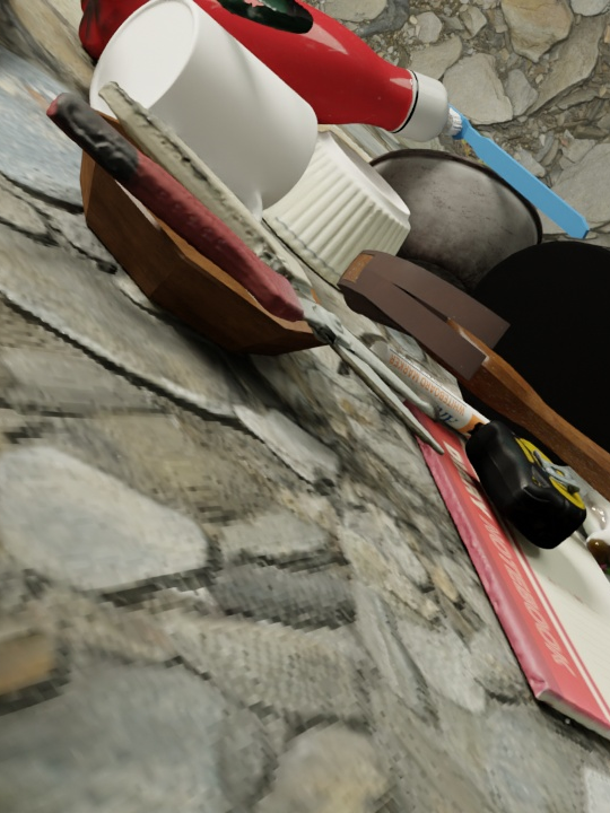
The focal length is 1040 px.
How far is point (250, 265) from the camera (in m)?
0.392
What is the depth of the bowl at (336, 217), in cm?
68.1
